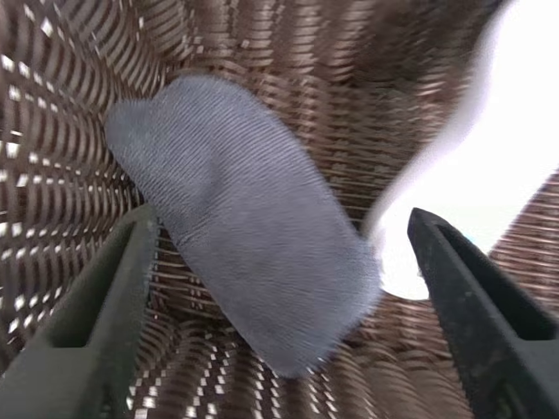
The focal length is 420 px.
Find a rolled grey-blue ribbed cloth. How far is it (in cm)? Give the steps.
Location: (253, 226)
Endpoints: (183, 258), (313, 165)
Size in pixels = sqrt((313 - 183)^2 + (258 - 165)^2) = 160 px
Physical size: about 7.8 cm
Distance = focal length * physical size / size in pixels = 420 * 7.8 / 160 = 20.5 cm
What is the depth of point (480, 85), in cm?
12.8
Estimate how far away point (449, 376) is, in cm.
19.5
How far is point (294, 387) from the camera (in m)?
0.17
